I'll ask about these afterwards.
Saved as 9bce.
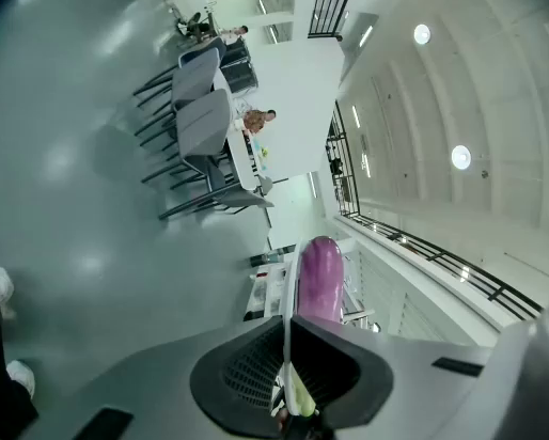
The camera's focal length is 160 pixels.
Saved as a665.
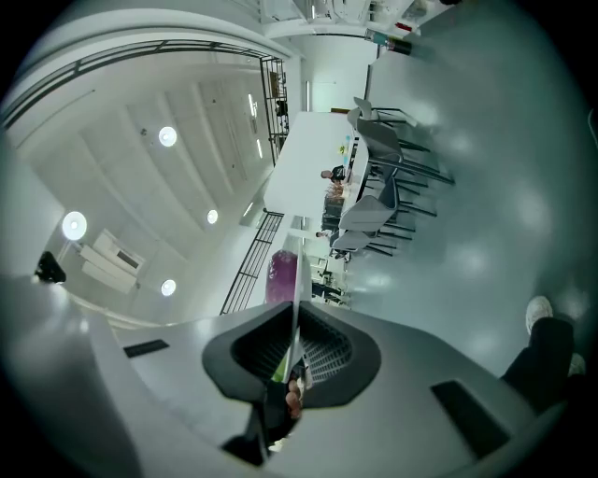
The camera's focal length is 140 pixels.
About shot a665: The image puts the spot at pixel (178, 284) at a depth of 4.90 m.
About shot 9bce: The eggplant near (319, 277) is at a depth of 0.14 m.
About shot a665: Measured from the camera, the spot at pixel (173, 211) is 4.47 m away.
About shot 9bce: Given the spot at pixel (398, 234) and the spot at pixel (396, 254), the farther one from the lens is the spot at pixel (398, 234).
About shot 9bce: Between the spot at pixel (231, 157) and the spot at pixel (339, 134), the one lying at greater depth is the spot at pixel (339, 134).
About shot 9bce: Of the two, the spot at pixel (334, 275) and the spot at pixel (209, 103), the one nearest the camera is the spot at pixel (334, 275).
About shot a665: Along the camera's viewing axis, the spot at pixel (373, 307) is 1.98 m out.
